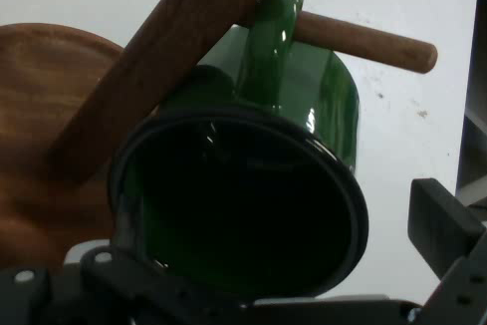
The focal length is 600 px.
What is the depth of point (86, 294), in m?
0.13
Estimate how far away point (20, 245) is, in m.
0.26
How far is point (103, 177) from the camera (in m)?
0.29
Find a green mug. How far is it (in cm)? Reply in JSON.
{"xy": [255, 192], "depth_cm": 25.9}
